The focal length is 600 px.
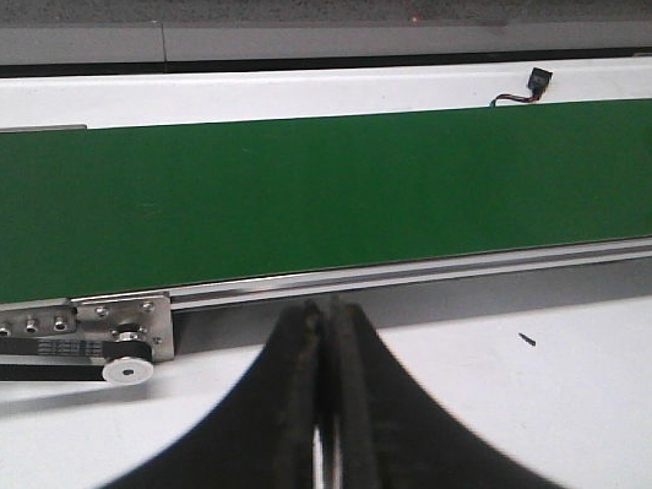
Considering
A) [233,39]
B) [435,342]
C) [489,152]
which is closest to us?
[435,342]

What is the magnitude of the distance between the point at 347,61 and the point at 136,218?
35.3 cm

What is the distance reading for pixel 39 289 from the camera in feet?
1.093

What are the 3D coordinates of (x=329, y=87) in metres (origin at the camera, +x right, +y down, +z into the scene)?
(0.003, -0.161, 0.608)

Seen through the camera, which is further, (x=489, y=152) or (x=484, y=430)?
(x=489, y=152)

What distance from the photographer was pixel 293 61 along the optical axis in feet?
2.063

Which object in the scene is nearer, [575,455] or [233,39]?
[575,455]

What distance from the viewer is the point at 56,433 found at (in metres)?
0.352

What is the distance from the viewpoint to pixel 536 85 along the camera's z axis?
24.75 inches

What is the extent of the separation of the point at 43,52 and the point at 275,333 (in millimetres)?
565

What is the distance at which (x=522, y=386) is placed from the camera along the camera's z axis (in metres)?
0.401

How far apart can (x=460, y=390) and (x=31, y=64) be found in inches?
19.30

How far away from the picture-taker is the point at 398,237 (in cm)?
38.5

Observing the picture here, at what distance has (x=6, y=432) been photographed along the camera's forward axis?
35.0 cm

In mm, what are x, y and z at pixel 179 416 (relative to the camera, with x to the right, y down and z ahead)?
(-87, 102, 366)

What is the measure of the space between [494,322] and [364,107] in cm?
26.1

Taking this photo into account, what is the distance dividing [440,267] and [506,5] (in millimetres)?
366

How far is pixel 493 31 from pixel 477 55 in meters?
0.033

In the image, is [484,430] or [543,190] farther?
[543,190]

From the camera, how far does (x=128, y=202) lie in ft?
1.260

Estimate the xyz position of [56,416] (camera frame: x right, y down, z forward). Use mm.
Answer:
(-157, 99, 358)

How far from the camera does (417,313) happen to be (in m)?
0.434

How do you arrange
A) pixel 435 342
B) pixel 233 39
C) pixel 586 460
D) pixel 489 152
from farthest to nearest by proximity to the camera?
pixel 233 39 > pixel 489 152 > pixel 435 342 > pixel 586 460
